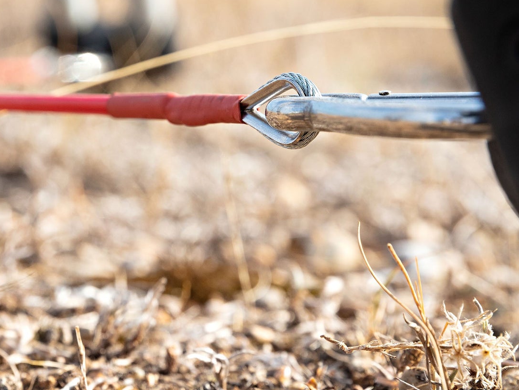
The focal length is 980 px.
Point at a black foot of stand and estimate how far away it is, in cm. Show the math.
Position in the image: (110, 42)
Opposite edges: (45, 36), (173, 47)
Span in pixels = √((173 - 45)² + (47 - 36)²) = 128 px
Actual span ≈ 6.2 cm
Depth = focal length × actual span / span in pixels = 980 × 6.2 / 128 = 47.5 cm
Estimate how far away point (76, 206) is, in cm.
30.8
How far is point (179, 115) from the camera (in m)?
0.168
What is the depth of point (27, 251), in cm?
25.8
